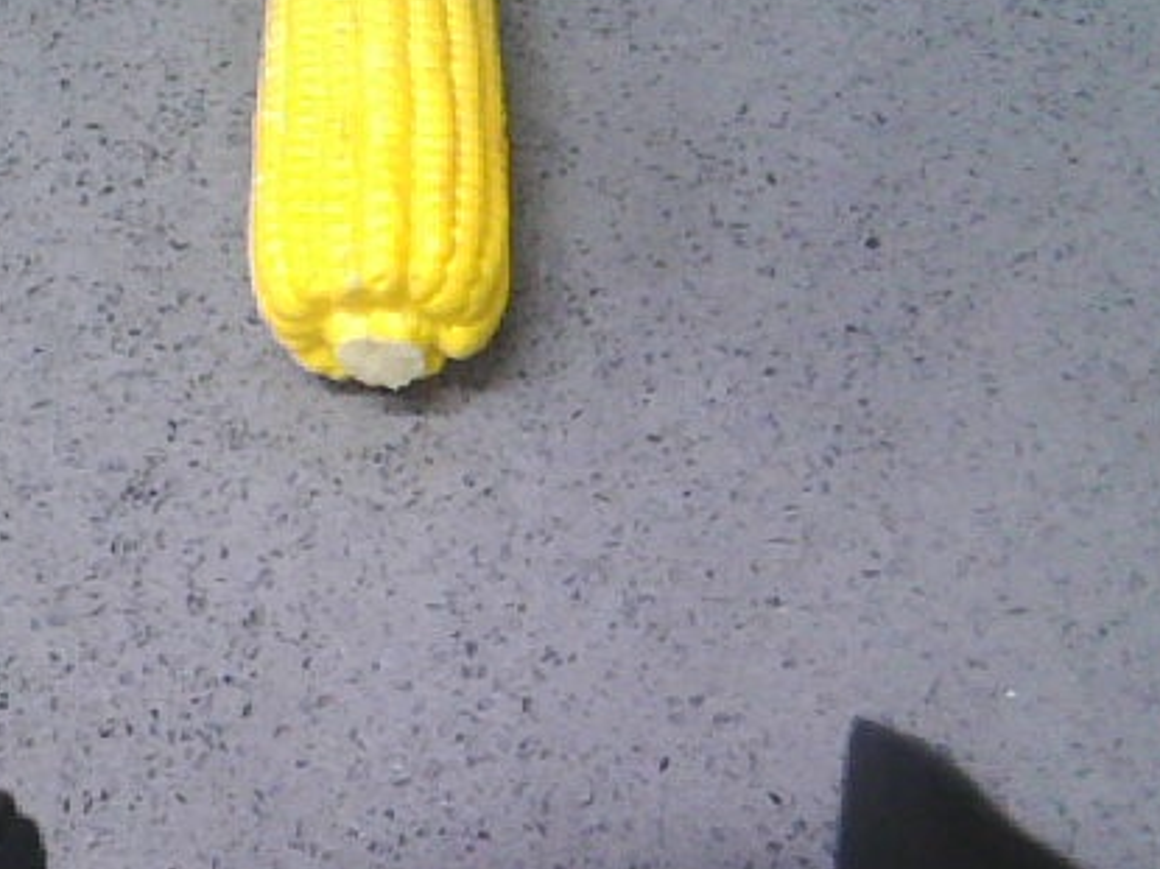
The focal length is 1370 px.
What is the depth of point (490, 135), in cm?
27.2
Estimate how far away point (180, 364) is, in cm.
28.6
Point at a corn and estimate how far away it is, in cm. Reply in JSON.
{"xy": [381, 132], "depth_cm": 25.9}
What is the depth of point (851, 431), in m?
0.286
